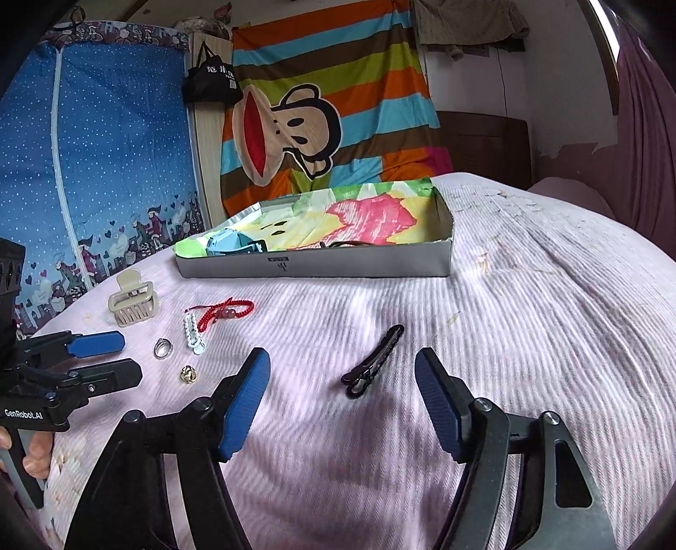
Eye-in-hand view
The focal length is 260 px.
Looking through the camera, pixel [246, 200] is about 1.36 metres away.
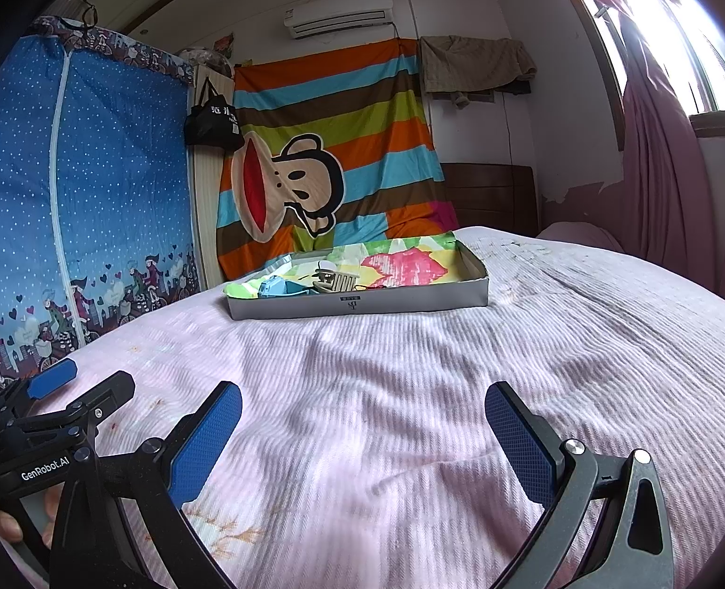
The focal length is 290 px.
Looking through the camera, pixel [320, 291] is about 0.37 metres away.
